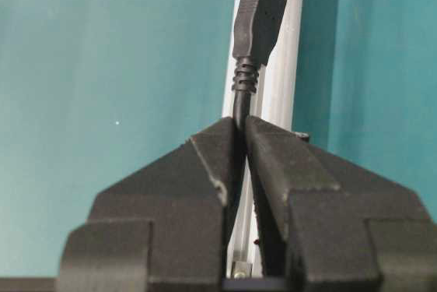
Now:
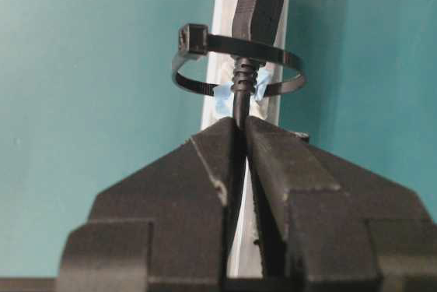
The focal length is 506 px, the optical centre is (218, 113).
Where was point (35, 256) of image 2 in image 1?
[97, 68]
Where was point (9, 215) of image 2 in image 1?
[75, 35]
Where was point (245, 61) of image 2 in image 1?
on the gripper
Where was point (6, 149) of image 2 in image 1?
out of view
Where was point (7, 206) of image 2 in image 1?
[73, 28]
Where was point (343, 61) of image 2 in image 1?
out of view
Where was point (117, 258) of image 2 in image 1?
on the gripper
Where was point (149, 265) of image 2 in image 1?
on the gripper
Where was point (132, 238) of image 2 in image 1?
on the gripper
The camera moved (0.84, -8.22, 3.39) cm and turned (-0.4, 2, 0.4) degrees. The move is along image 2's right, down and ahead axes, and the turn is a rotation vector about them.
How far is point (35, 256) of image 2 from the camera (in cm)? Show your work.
In image 1: (97, 68)
Lens distortion: small
Without the rotation = (97, 68) rotated by (0.4, -2, -0.4) degrees = (78, 65)
Parallax in y = 65 − 256 = -191 px
Pixels from centre = 65 − 113 = -48 px
Depth = (focal length × move down − pixels from centre × move ahead) / parallax = (506 × (-8.22) − (-48) × 3.39) / (-191) = (-4159.32 − (-162.72)) / (-191) = -3996.6 / (-191) = 20.9 cm
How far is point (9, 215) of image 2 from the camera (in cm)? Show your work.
In image 1: (75, 35)
Lens distortion: small
Without the rotation = (75, 35) rotated by (0.4, -2, -0.4) degrees = (55, 32)
Parallax in y = 32 − 215 = -183 px
Pixels from centre = 32 − 113 = -81 px
Depth = (focal length × move down − pixels from centre × move ahead) / parallax = (506 × (-8.22) − (-81) × 3.39) / (-183) = (-4159.32 − (-274.59)) / (-183) = -3884.73 / (-183) = 21.2 cm
